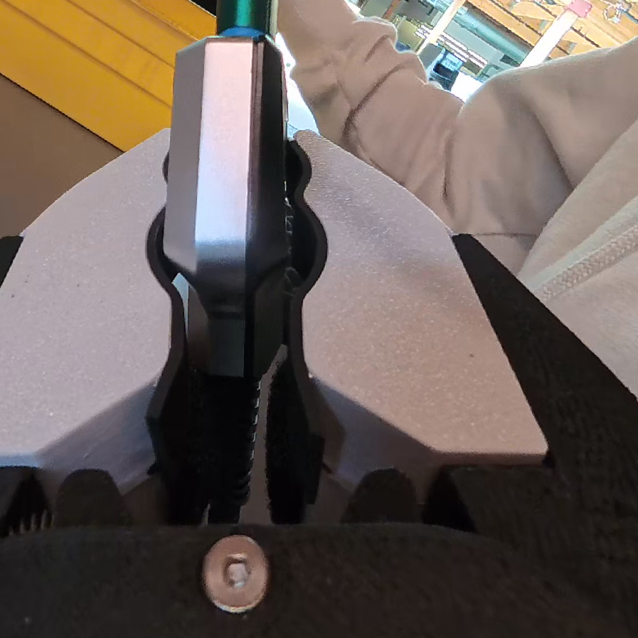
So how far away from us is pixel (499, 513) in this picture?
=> 6.7 centimetres.
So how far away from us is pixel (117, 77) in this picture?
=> 35.5 centimetres.
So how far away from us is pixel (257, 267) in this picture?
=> 8.6 centimetres.
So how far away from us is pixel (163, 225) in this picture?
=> 9.2 centimetres.
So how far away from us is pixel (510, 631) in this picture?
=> 5.6 centimetres.
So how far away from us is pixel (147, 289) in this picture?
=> 8.2 centimetres.
